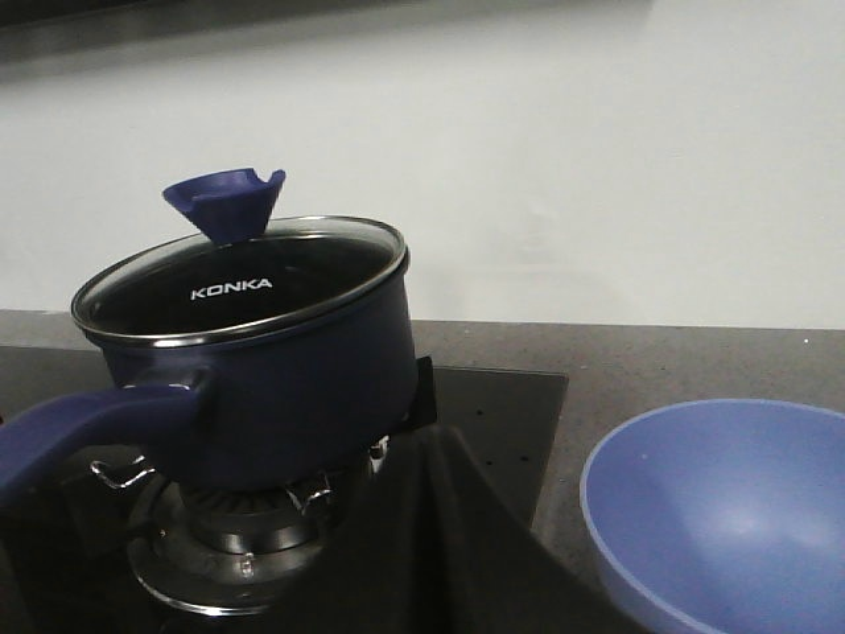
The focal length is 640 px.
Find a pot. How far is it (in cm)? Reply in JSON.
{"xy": [256, 342], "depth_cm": 26.4}
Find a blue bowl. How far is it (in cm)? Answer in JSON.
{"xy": [714, 498], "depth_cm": 32.9}
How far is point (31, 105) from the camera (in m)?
0.64
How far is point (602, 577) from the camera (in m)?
0.24
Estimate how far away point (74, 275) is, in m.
0.71
